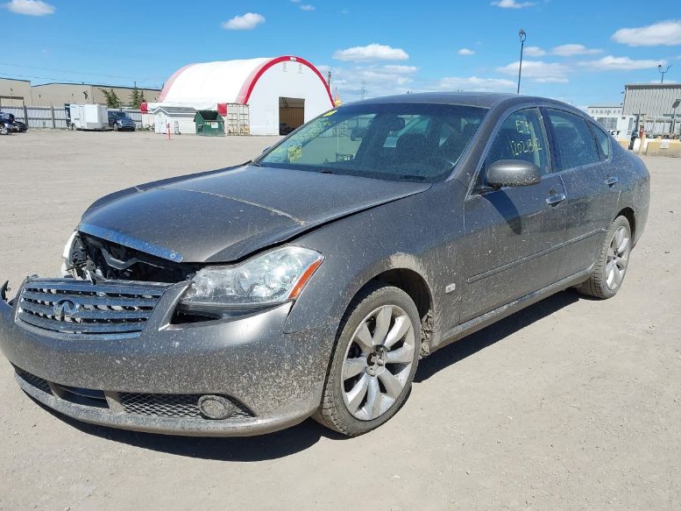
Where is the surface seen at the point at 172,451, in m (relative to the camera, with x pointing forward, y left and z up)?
(2.83, 0.81, -0.94)

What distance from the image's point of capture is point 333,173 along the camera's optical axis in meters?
3.72

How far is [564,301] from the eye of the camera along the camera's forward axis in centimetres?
533

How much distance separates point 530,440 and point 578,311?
2.34 m

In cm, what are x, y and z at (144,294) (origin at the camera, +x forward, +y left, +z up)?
(255, 85, -17)

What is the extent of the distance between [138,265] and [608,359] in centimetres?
311

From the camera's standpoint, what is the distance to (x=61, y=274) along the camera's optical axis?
3205 millimetres

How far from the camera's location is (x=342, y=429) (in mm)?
2868

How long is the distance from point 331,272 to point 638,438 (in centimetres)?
185

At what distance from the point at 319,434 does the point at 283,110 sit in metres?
60.0

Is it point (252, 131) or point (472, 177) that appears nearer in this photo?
point (472, 177)

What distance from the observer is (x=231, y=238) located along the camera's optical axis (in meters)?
2.65

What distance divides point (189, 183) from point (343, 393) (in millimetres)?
1652

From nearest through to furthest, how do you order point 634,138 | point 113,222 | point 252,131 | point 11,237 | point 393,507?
point 393,507
point 113,222
point 11,237
point 634,138
point 252,131

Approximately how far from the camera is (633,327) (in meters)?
4.68

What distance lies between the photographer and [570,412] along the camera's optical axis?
3316mm

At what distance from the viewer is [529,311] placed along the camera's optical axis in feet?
16.5

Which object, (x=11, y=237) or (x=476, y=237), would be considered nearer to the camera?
(x=476, y=237)

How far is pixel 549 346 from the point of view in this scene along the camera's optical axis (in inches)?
167

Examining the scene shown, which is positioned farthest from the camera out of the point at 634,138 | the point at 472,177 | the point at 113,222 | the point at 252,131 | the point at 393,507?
the point at 252,131

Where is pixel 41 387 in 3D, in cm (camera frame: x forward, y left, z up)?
(287, 146, -65)

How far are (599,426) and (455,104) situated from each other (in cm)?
220

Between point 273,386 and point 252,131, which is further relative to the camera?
point 252,131
